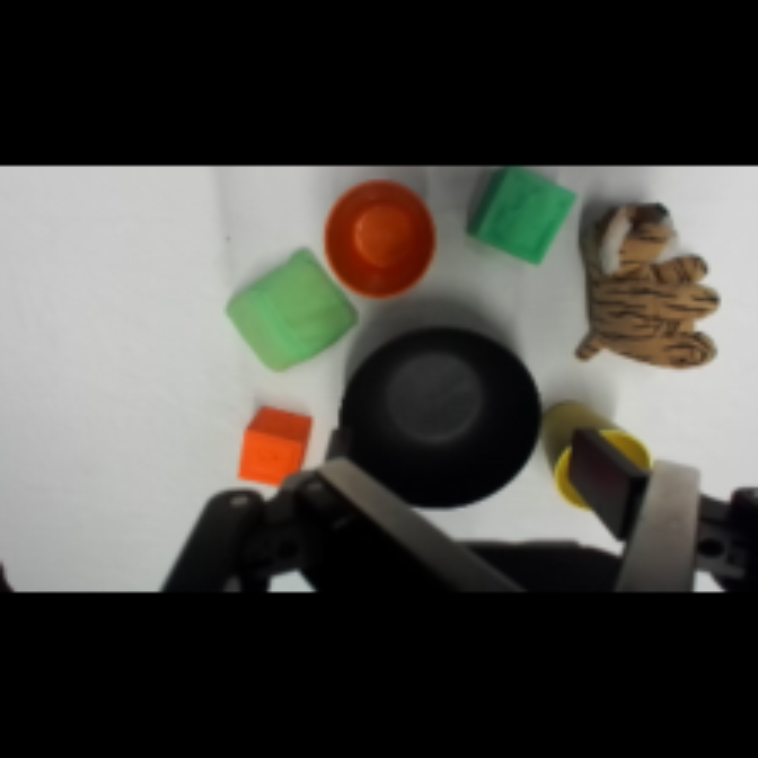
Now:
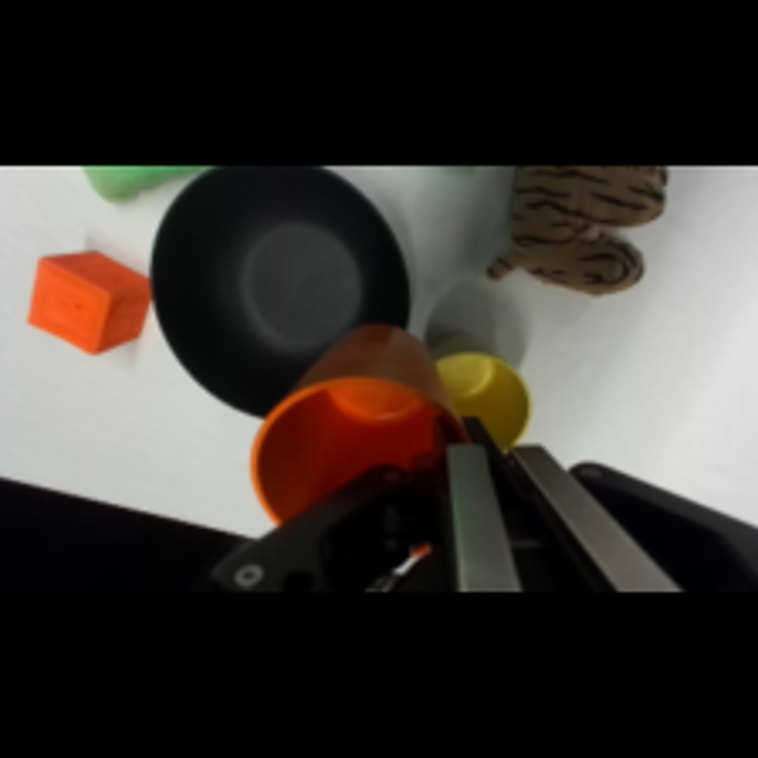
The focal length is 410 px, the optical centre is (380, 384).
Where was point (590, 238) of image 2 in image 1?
[667, 332]
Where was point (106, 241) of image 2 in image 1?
[271, 398]
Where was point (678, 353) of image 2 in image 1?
[739, 378]
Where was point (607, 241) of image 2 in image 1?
[682, 334]
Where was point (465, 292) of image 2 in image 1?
[561, 372]
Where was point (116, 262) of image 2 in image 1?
[281, 411]
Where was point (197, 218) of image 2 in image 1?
[363, 376]
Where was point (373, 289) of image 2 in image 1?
[492, 388]
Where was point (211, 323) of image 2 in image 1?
[373, 443]
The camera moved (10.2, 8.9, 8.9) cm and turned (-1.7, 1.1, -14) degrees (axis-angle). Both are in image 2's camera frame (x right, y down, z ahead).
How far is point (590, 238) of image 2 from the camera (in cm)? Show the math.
Match in image 1: (667, 332)
Lens distortion: small
Corrected for the turn = (667, 332) rotated by (1.7, -1.1, 14) degrees = (661, 390)
Parallax in y = 390 - 238 = 152 px
Pixels from centre = 390 - 384 = 6 px
Depth = (focal length * move down - pixels from centre * move ahead) / parallax = (410 * 8.9 - 6 * 8.9) / 152 = (3649 - 53.4) / 152 = 3595.6 / 152 = 23.7 cm
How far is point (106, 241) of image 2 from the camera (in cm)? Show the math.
Match in image 1: (271, 398)
Lens distortion: small
Corrected for the turn = (271, 398) rotated by (1.7, -1.1, 14) degrees = (264, 358)
Parallax in x = 264 - 106 = 158 px
Pixels from centre = 264 - 380 = -116 px
Depth = (focal length * move right - pixels from centre * move ahead) / parallax = (410 * 10.2 - (-116) * 8.9) / 158 = (4182 - (-1032.4)) / 158 = 5214.4 / 158 = 33.0 cm
